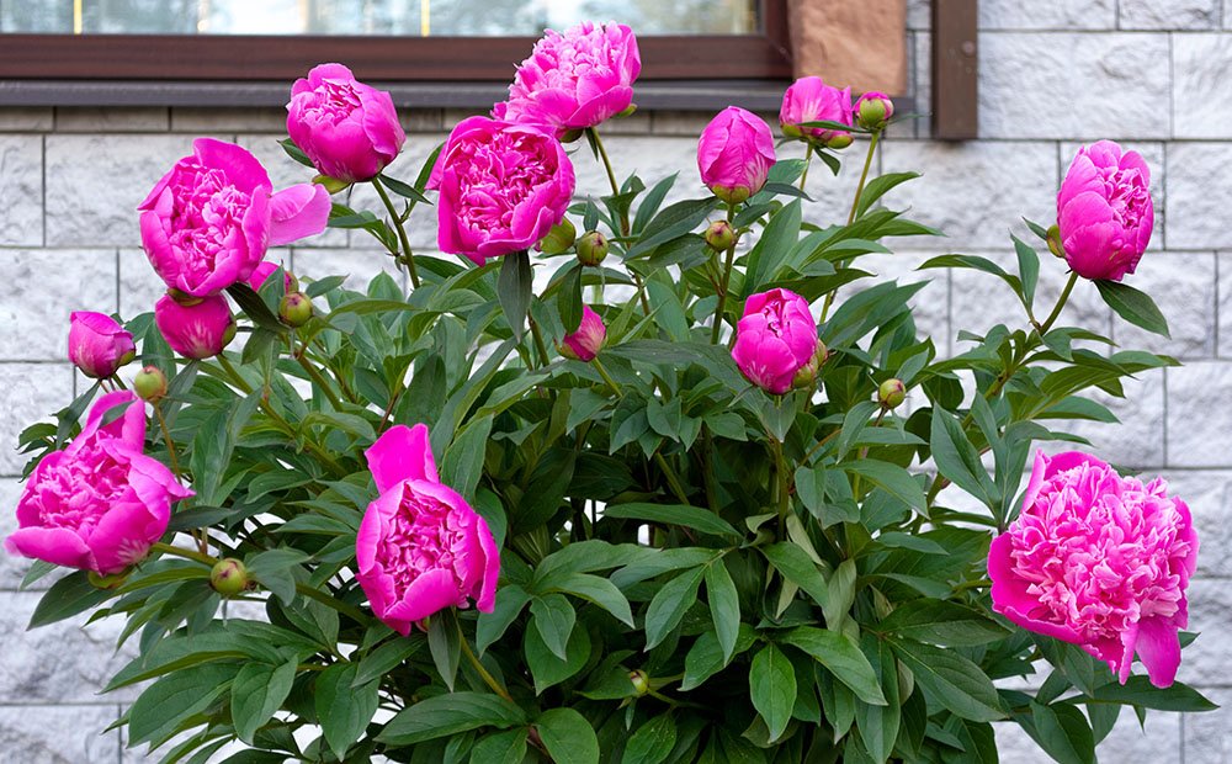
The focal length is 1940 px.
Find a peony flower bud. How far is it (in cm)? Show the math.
Position in the image: (736, 154)
Opposite edges: (729, 203), (739, 109)
Span in pixels = sqrt((739 - 729)**2 + (203 - 109)**2) = 95 px
Real span ~ 6.6 cm
Distance = focal length * real span / span in pixels = 1940 * 6.6 / 95 = 134.8 cm
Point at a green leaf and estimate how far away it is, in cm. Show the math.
Position in the image: (450, 717)
Opposite edges: (377, 736), (520, 707)
Span in pixels = sqrt((520 - 377)**2 + (736 - 707)**2) = 146 px
Real span ~ 9.8 cm
Distance = focal length * real span / span in pixels = 1940 * 9.8 / 146 = 130.2 cm
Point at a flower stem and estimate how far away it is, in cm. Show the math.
Position in the image: (399, 229)
Opposite edges: (377, 175), (418, 287)
Span in pixels = sqrt((418 - 377)**2 + (287 - 175)**2) = 119 px
Real span ~ 8.6 cm
Distance = focal length * real span / span in pixels = 1940 * 8.6 / 119 = 140.2 cm
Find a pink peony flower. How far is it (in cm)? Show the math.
Position in the image: (1099, 564)
Opposite edges: (1033, 473), (1178, 663)
Span in pixels = sqrt((1178 - 1033)**2 + (663 - 473)**2) = 239 px
Real span ~ 14.9 cm
Distance = focal length * real span / span in pixels = 1940 * 14.9 / 239 = 120.9 cm
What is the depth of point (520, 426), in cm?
144.0
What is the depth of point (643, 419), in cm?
137.3
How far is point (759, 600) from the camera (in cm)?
140.6
